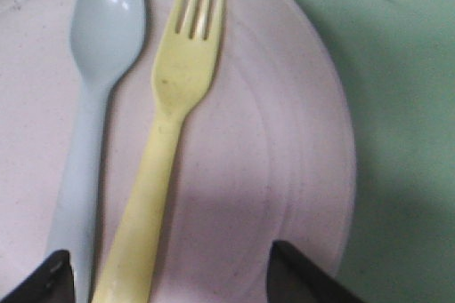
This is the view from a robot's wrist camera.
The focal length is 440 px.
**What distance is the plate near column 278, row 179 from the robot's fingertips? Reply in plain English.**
roughly 80 mm

